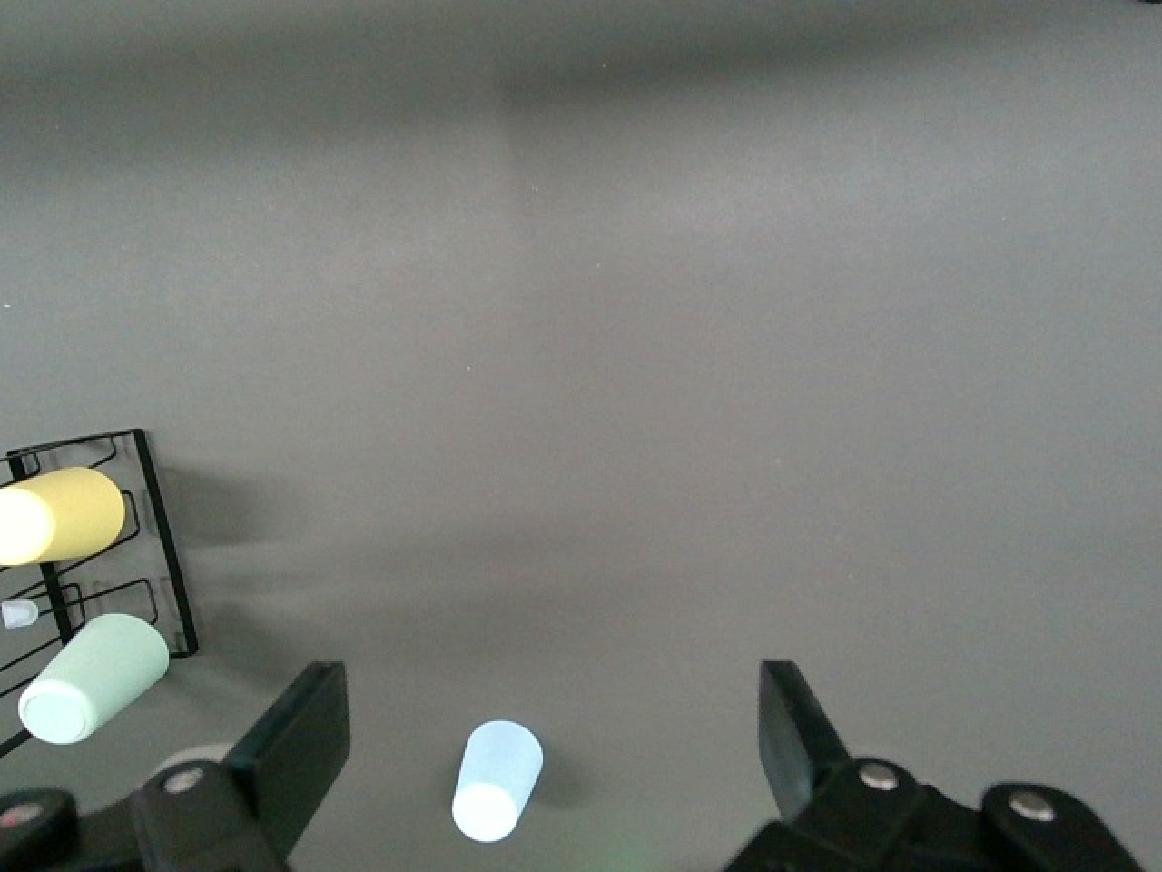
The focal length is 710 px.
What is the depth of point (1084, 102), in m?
0.530
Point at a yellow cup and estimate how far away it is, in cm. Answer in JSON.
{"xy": [66, 513], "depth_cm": 53.6}
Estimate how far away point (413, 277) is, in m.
0.601
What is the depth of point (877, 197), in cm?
55.6
